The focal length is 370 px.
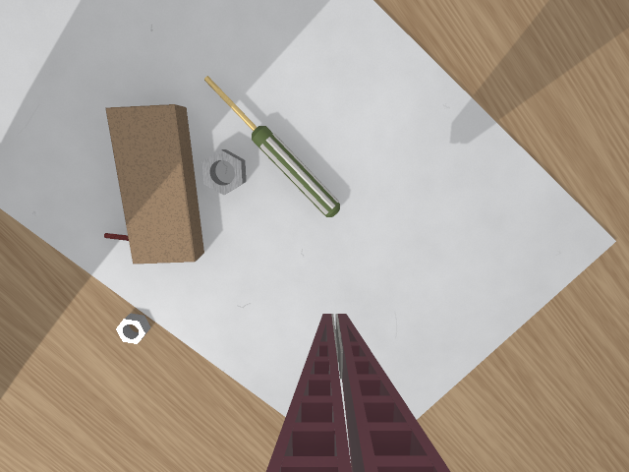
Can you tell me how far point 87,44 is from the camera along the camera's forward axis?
238 mm

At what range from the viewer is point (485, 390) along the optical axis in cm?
29.8

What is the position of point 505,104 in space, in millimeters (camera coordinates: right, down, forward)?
(126, -87, 244)

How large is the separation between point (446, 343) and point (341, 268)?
4.03 inches

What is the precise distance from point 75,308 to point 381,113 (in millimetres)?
272

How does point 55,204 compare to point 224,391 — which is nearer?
point 55,204

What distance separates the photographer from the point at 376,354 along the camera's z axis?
289mm

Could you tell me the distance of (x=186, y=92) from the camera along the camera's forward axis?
244mm

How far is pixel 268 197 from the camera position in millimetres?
260

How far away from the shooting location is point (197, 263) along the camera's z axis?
273 mm

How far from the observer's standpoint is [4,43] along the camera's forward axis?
0.239m

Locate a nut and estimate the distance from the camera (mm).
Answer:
(212, 175), 249 mm

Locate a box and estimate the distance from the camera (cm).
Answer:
(156, 182), 23.7 cm

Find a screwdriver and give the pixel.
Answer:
(286, 161)

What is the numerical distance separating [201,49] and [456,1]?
16.3 cm

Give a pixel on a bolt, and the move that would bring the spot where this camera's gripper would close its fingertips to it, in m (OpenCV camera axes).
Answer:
(116, 236), offset (-0.152, -0.041, 0.092)

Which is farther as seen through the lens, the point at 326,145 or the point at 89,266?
the point at 89,266

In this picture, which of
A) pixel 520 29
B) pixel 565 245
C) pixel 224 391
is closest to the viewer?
pixel 520 29

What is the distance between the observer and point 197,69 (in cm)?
24.0

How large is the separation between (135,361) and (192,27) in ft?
0.825

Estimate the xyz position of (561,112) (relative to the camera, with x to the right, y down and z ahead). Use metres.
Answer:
(0.164, -0.082, 0.244)
